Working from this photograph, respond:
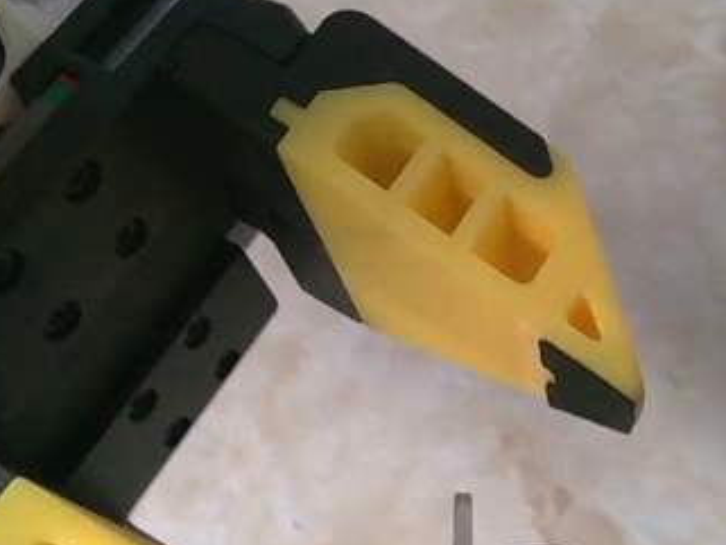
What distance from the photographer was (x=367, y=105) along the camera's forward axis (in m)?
0.128

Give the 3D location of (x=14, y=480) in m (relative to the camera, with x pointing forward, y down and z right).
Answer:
(0.109, 0.025, -0.041)

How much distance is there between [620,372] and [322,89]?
58mm

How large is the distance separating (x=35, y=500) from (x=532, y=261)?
0.074m

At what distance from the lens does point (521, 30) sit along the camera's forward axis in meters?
0.533

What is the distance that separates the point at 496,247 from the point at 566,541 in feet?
0.832

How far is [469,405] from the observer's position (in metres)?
0.400

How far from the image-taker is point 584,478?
1.177 feet

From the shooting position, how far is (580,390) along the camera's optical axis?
0.128 m

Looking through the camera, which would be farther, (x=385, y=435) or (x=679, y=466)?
(x=385, y=435)

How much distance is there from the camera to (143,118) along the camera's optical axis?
0.434 ft

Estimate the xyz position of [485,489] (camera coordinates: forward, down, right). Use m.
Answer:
(0.374, 0.093, 0.052)

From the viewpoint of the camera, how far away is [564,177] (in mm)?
127

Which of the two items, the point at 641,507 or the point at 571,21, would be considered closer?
the point at 641,507

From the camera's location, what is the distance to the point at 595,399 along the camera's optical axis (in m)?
0.127

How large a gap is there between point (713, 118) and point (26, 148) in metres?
0.388

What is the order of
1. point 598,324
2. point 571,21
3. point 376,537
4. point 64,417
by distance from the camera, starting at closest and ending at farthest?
point 598,324 → point 64,417 → point 376,537 → point 571,21

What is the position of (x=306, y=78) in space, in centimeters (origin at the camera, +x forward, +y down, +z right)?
(12.9, -2.8, -0.8)

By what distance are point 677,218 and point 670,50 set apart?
116 millimetres

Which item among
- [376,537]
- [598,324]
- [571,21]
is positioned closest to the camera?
[598,324]

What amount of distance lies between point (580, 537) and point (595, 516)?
0.41 inches

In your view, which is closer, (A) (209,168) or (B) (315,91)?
(B) (315,91)

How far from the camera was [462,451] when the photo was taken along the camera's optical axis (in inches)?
15.30
